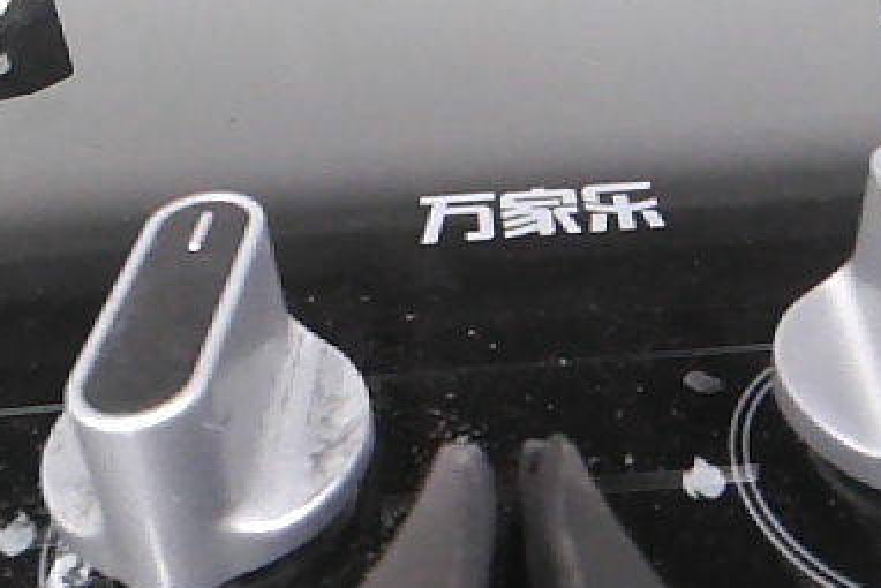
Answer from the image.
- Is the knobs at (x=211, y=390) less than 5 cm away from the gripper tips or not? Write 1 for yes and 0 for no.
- 1
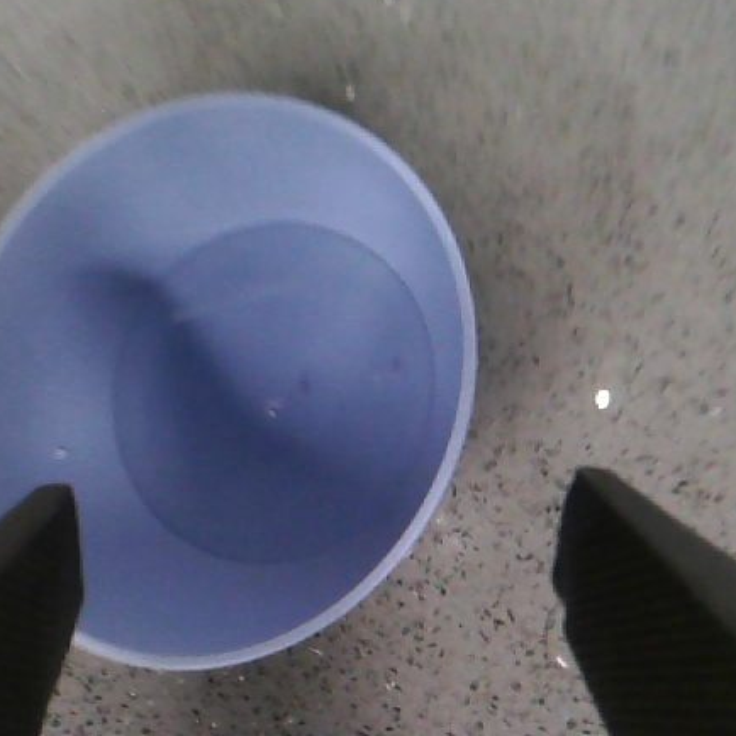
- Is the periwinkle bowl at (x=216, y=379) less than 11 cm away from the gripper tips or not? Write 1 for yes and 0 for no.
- 0
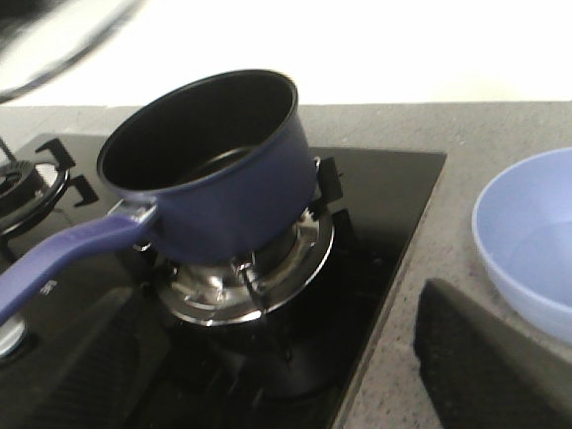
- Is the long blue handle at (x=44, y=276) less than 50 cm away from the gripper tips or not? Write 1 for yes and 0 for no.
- 1
